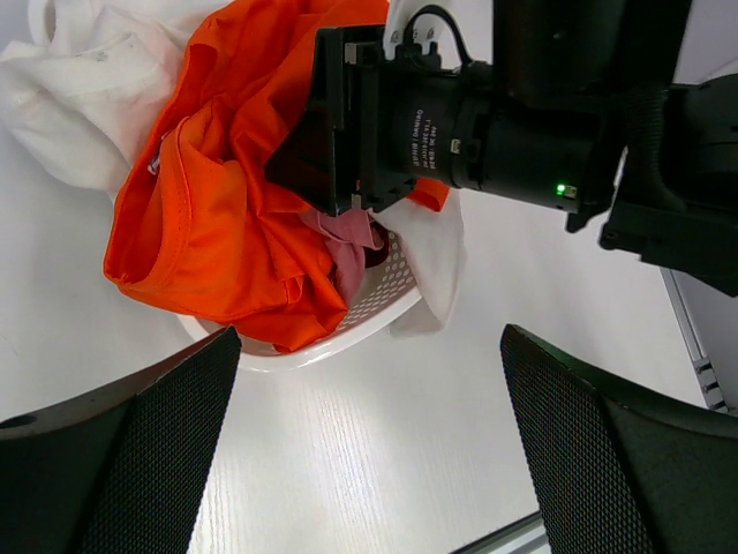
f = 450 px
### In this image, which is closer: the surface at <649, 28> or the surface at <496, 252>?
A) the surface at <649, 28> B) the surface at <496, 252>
A)

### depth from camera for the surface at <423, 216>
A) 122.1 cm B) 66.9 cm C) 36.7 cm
C)

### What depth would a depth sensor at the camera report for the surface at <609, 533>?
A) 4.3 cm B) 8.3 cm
B)

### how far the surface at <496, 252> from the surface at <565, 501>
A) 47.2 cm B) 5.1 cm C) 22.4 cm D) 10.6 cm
A)

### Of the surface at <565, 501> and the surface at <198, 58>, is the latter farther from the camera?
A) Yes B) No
A)

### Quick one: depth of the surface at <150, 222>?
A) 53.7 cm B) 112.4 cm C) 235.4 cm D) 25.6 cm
D)

